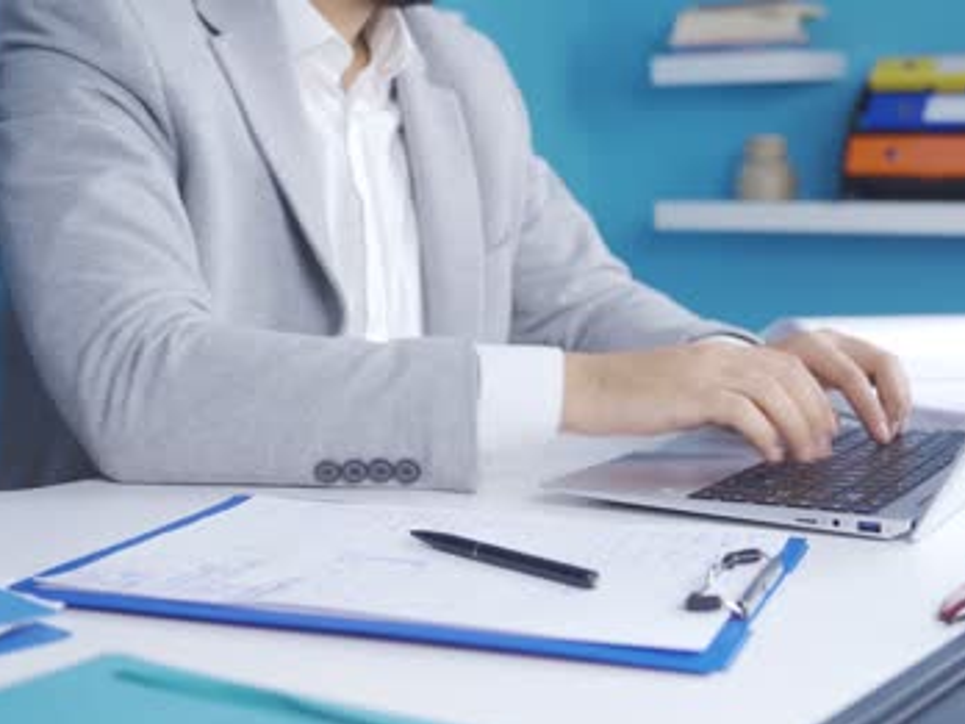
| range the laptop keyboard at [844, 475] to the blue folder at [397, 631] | 1.2 feet |
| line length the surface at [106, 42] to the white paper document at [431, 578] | 1.8 feet |
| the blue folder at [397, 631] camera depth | 3.4 feet |
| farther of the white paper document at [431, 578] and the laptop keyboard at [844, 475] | the laptop keyboard |
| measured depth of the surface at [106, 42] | 5.0 feet |
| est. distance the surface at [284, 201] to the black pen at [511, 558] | 1.8 feet |
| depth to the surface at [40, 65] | 5.0 feet |
